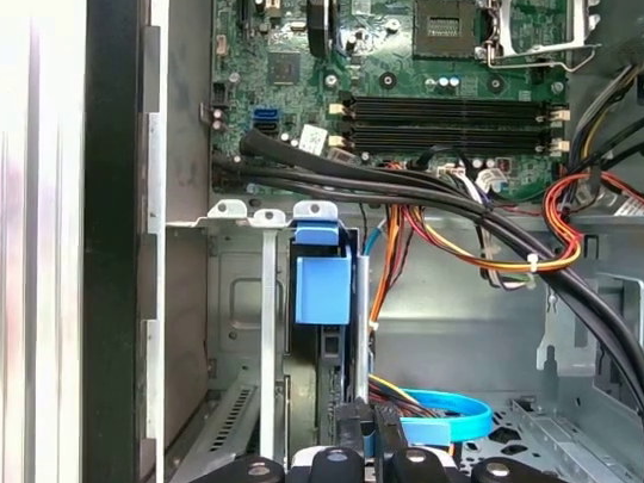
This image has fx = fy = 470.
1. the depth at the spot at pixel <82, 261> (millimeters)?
Around 170 millimeters
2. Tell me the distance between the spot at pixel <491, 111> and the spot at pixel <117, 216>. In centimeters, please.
Around 25.1 centimeters
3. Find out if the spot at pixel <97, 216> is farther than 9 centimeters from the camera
Yes
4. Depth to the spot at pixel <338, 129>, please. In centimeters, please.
Around 31.0 centimeters
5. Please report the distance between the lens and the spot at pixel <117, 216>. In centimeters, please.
Around 16.9 centimeters
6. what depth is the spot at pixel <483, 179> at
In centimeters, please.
Around 30.9 centimeters
